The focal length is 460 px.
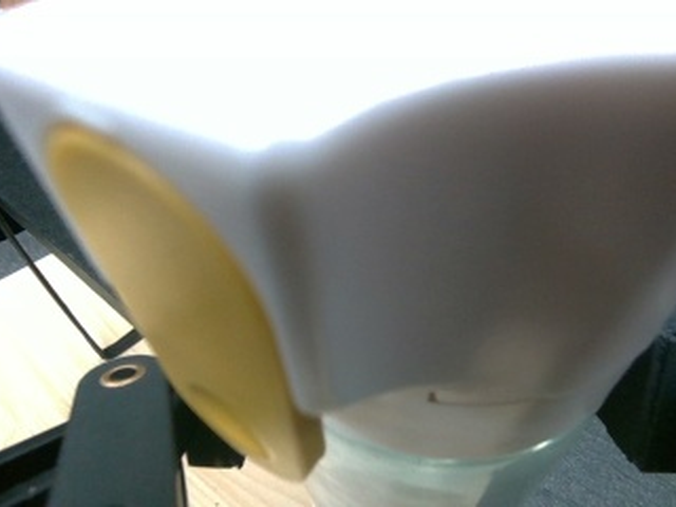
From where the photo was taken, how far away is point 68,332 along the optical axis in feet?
1.53

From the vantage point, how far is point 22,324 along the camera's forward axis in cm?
47.4

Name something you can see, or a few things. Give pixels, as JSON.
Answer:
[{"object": "white container", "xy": [408, 212]}]

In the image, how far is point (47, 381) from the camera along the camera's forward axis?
426mm

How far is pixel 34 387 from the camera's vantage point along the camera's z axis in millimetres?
422

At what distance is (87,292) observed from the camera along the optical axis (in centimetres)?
50.2

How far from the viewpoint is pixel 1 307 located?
489 mm

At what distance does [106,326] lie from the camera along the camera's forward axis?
0.47 meters

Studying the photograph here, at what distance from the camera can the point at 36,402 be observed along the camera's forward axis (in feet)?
1.35
